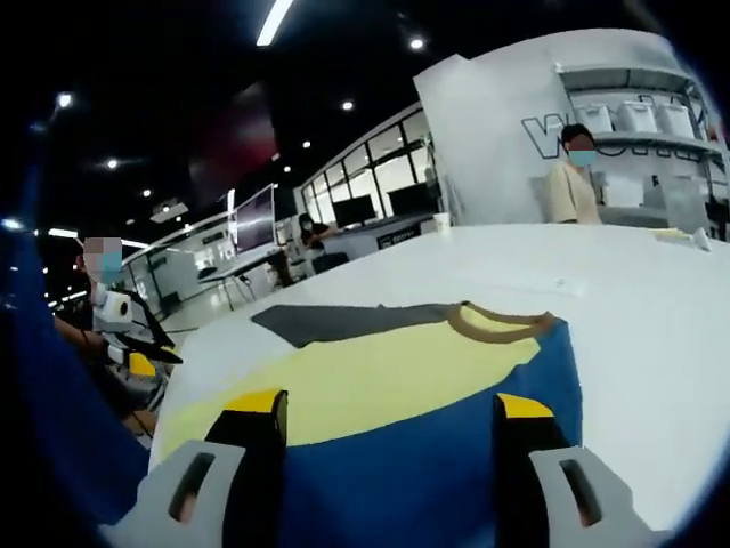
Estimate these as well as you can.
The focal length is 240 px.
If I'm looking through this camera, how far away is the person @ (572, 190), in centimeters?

Roughly 87.0 centimeters

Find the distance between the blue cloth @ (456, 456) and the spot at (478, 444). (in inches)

Roughly 0.7 inches

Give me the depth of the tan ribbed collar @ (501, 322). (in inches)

Roughly 10.3 inches

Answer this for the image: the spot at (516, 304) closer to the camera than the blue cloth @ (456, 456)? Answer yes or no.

No

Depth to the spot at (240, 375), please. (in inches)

Roughly 11.7 inches

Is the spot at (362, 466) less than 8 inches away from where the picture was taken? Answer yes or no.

Yes

